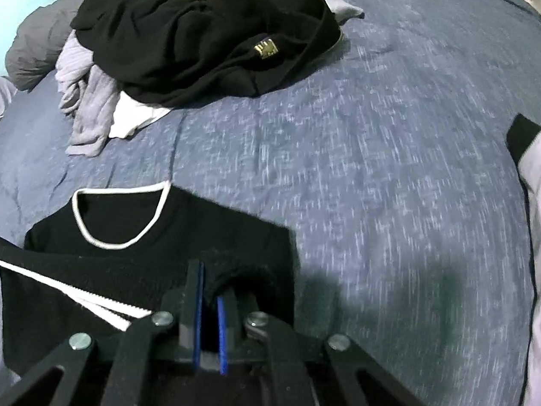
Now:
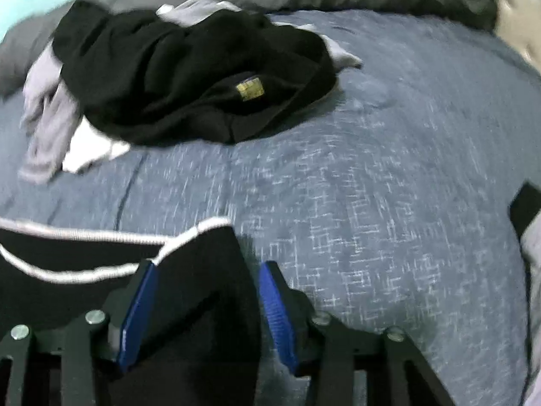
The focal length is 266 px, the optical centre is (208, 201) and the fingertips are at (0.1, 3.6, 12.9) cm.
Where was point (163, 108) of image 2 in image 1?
[195, 73]
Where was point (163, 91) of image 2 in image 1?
[193, 59]
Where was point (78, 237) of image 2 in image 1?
[137, 191]
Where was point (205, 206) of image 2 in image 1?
[243, 149]
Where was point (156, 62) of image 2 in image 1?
[182, 34]
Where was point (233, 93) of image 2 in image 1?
[253, 53]
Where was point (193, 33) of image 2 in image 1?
[210, 5]
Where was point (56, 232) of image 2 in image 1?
[116, 191]
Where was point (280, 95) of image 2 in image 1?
[293, 51]
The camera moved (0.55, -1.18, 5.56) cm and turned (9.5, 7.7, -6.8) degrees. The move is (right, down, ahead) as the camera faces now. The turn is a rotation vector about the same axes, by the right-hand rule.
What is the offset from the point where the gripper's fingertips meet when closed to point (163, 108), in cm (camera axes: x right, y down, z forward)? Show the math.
In image 1: (195, 73)
Lens distortion: too large to triangulate
Depth ≈ 29.0 cm
Right of the camera ≈ -5.1 cm
Down from the camera ≈ -10.7 cm
From the fingertips = (right, down, depth) - fingertips = (-5.1, -10.7, 29.0) - (0.1, 3.6, 12.9) = (-5.2, -14.3, 16.1) cm
Between the fingers? no
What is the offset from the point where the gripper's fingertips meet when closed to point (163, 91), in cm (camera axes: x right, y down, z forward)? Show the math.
In image 1: (193, 59)
Lens distortion: too large to triangulate
Depth ≈ 28.3 cm
Right of the camera ≈ -5.1 cm
Down from the camera ≈ -12.6 cm
From the fingertips = (right, down, depth) - fingertips = (-5.1, -12.6, 28.3) - (0.1, 3.6, 12.9) = (-5.2, -16.2, 15.4) cm
Between the fingers? no
